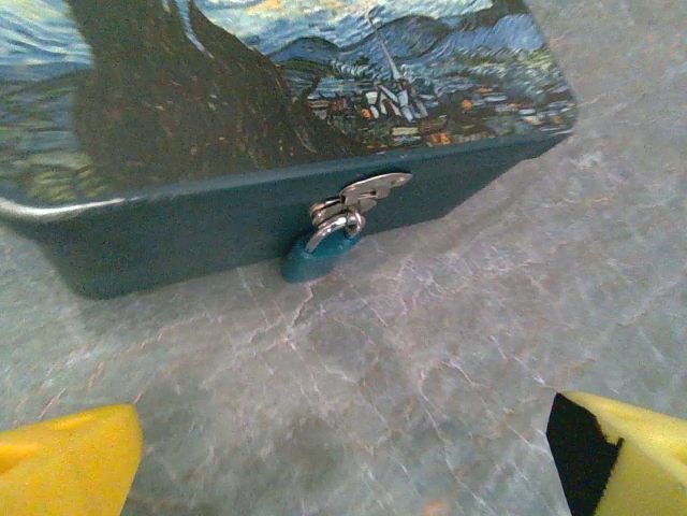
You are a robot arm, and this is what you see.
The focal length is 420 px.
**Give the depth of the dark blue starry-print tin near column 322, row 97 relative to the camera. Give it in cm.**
roughly 10.6 cm

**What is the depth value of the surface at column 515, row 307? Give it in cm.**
roughly 20.5 cm

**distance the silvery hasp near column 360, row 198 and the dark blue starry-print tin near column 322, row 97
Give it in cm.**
roughly 2.9 cm

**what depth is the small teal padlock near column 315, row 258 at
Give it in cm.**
roughly 14.9 cm

